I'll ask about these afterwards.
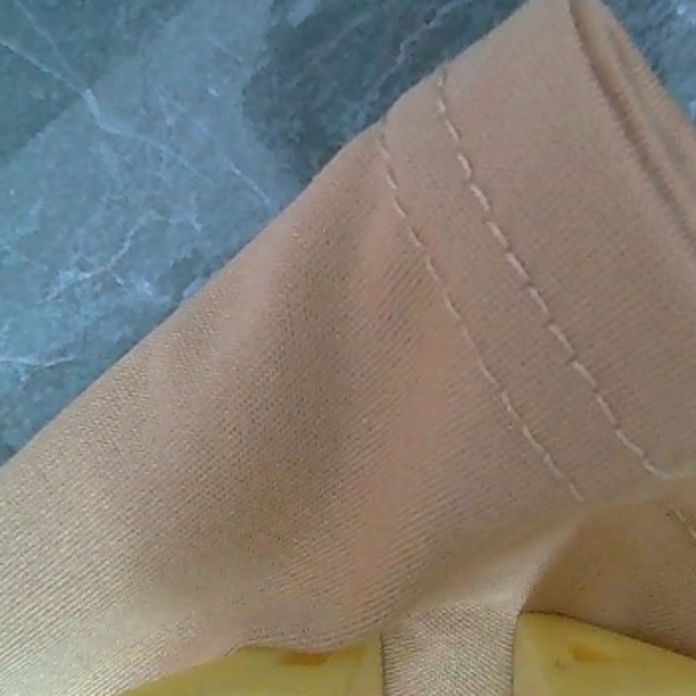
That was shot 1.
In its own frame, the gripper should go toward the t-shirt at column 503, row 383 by 4 millimetres right and 39 millimetres up.
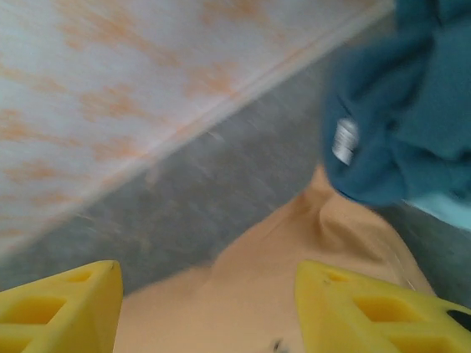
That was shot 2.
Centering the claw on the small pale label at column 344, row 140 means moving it 65 millimetres right and 9 millimetres up.
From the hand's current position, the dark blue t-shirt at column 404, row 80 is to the right.
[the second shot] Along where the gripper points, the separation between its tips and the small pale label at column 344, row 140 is 74 millimetres.
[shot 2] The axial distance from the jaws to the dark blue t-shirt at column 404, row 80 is 69 millimetres.
